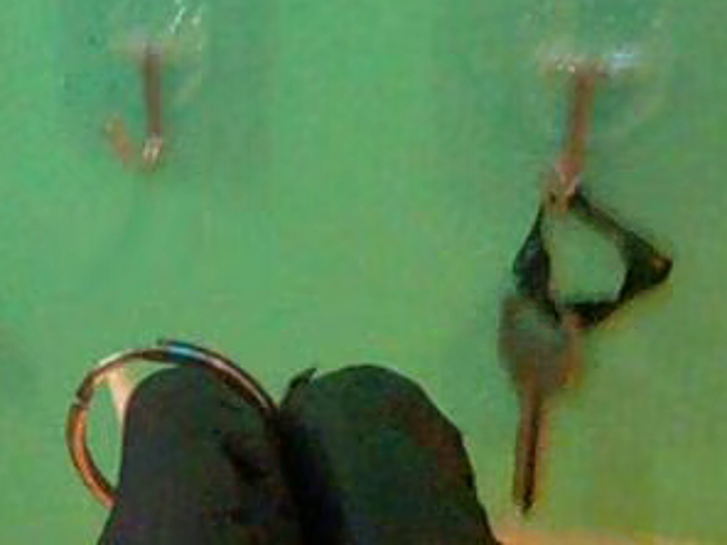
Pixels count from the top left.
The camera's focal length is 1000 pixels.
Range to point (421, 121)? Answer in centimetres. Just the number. 19
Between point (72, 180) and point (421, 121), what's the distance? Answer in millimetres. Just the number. 89
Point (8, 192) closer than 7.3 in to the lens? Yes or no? No
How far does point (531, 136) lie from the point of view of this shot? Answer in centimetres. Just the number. 18
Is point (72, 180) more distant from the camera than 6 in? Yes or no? Yes
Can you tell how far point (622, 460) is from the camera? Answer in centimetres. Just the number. 19
